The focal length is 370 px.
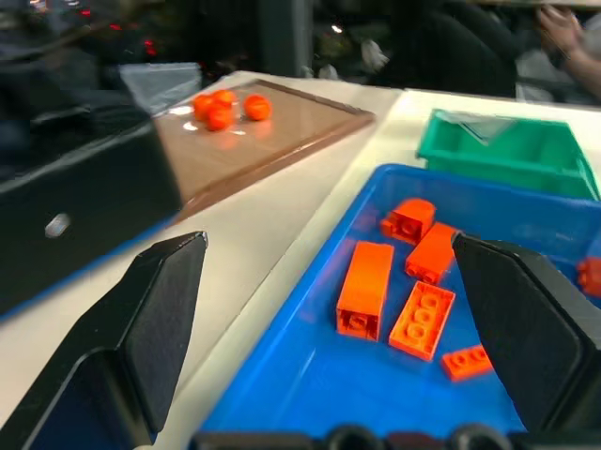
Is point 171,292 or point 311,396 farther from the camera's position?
point 311,396

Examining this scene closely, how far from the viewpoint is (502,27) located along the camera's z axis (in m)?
0.852

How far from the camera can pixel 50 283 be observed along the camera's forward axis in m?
0.284

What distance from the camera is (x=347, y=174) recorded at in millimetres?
449

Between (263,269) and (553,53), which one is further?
(553,53)

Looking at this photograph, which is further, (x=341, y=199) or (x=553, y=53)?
(x=553, y=53)

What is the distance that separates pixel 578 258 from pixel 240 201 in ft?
1.049

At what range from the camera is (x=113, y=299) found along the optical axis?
0.218 feet

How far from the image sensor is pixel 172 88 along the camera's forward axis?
0.910 m

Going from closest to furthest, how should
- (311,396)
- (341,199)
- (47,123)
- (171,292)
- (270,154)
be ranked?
(171,292) < (311,396) < (47,123) < (341,199) < (270,154)

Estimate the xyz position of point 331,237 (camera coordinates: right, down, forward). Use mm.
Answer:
(22, 9, 267)

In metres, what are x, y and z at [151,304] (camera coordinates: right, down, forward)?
(-0.027, 0.014, 0.067)

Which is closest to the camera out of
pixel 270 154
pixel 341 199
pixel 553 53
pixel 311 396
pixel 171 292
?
pixel 171 292

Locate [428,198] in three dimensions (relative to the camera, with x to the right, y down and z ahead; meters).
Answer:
(0.117, -0.025, 0.339)

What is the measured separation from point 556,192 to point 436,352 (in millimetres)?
176

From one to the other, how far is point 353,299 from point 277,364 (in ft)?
0.238

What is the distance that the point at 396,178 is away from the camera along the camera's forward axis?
34.5 cm

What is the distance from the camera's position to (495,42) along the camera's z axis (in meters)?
0.860

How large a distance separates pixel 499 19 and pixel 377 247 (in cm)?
87.5

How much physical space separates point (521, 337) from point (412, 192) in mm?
284

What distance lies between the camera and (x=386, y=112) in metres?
0.593

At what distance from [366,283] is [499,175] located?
0.530 ft

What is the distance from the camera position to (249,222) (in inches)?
14.90
